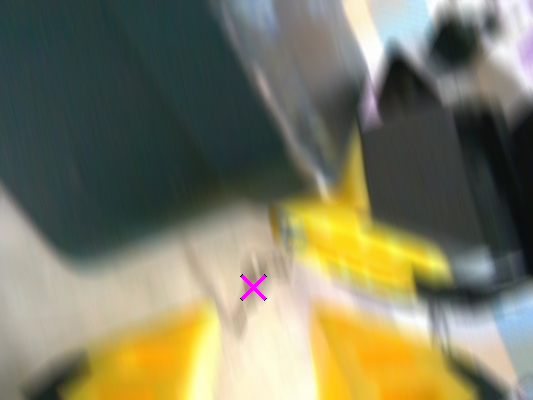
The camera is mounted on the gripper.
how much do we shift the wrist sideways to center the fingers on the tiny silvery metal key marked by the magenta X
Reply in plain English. To line the gripper up with the tiny silvery metal key marked by the magenta X, it needs to move 0.005 m to the left.
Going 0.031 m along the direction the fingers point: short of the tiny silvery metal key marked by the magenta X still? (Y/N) Y.
